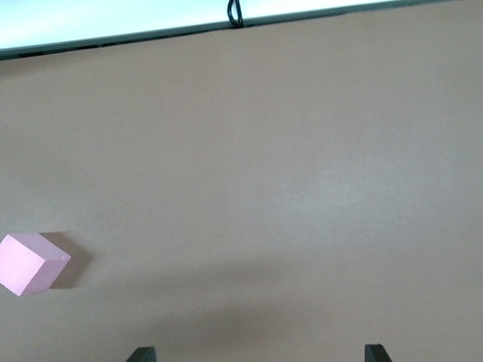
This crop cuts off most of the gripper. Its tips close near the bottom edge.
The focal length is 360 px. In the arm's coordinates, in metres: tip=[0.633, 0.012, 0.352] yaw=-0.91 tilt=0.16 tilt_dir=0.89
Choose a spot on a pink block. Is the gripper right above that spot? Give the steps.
Pink block: pixel (27, 262)
Where the gripper would land: (284, 270)
Offset right in the image ≈ -0.338 m
Offset up in the image ≈ 0.018 m
Image right, in the arm's axes = (cos(yaw), sin(yaw)) = (cos(-0.91), sin(-0.91)) = (0.614, -0.790)
Image up, in the arm's axes = (-sin(yaw), cos(yaw)) = (0.790, 0.614)
Move = offset right × image right + offset up × image up = -0.338 × (0.614, -0.790) + 0.018 × (0.790, 0.614) = (-0.193, 0.278) m
New position = tip + move = (0.633, 0.012) + (-0.193, 0.278) = (0.440, 0.290) m
Distance to move = √((-0.193)² + 0.278²) = 0.338 m
Lined up (within 0.02 m)? 0.338 ≥ 0.02, so no
